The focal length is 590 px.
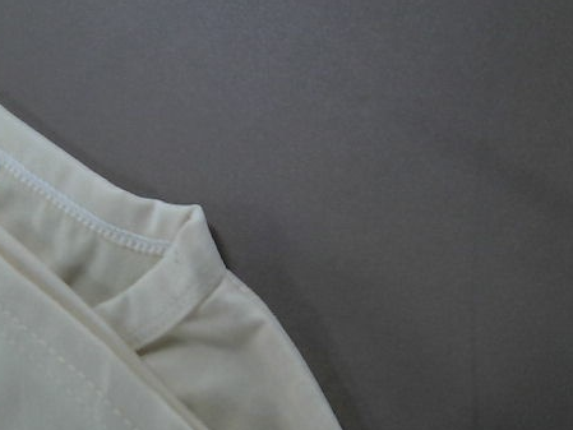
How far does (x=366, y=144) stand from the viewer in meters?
0.170

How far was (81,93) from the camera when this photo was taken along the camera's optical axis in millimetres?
189

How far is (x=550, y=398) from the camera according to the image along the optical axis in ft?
0.492

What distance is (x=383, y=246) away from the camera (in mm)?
164

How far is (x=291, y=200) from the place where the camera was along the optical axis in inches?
6.73

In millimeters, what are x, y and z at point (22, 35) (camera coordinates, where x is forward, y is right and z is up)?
(197, -89, 61)

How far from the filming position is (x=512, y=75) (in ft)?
0.543

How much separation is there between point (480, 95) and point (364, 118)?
32 mm

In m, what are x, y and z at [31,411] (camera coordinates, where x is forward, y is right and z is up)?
(0.170, -0.076, -0.059)

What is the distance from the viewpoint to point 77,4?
196 millimetres

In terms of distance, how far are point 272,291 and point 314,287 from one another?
0.040 ft

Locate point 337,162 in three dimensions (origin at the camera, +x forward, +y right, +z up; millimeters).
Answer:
(171, 14, 15)

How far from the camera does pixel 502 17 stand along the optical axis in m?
0.169

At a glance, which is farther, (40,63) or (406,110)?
(40,63)

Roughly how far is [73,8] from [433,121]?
123 millimetres

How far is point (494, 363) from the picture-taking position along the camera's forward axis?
0.154 meters

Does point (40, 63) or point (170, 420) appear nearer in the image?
point (170, 420)

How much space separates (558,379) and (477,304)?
2.6cm

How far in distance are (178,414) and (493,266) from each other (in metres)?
0.095

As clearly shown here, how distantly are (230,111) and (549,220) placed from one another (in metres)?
0.094
